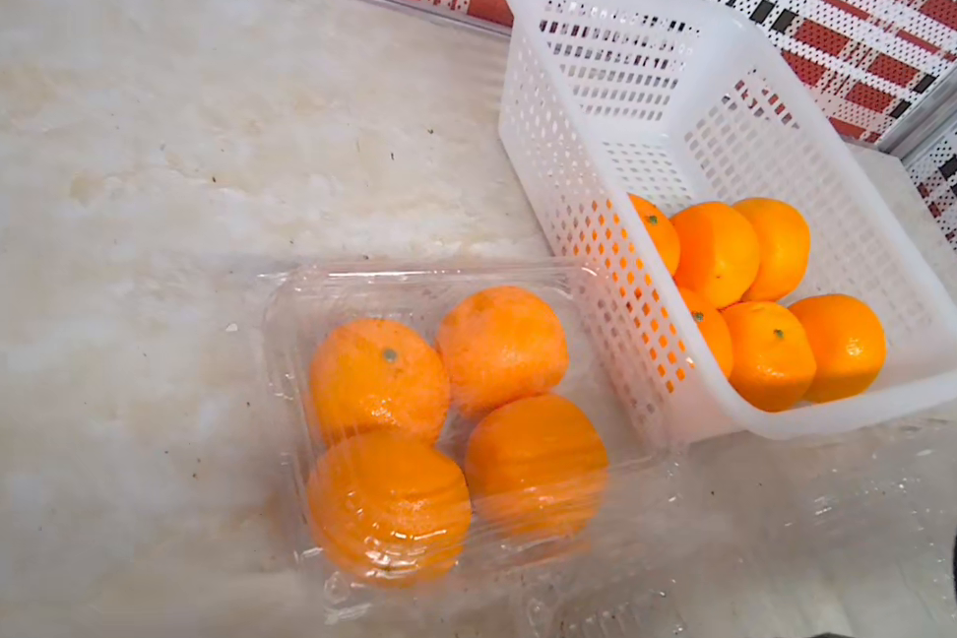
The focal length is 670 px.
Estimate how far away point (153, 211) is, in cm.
37.6
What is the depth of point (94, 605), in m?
0.276
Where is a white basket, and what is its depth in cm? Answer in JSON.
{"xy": [656, 102], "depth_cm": 59.3}
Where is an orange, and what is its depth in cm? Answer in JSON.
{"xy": [839, 324], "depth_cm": 45.6}
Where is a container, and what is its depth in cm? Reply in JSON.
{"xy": [321, 299], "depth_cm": 39.1}
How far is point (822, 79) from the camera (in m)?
0.767
